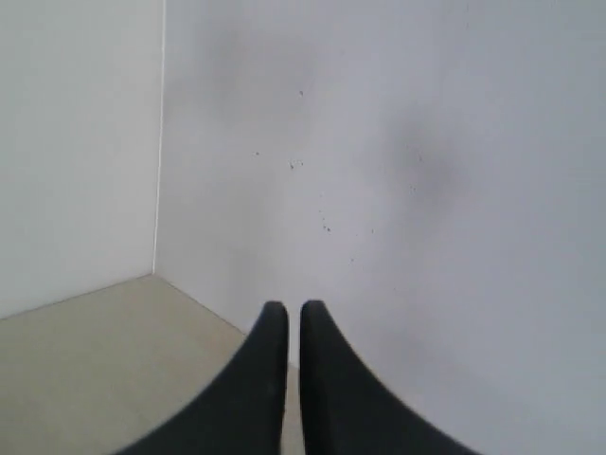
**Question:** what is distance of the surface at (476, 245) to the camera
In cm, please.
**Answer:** 69.3 cm

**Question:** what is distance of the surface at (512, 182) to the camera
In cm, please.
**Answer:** 64.4 cm

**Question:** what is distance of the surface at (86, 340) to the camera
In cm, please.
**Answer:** 98.6 cm

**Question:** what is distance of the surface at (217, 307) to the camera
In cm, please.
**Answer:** 111.9 cm

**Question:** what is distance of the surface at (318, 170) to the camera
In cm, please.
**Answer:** 84.8 cm

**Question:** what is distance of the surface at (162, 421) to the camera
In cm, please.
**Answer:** 81.1 cm

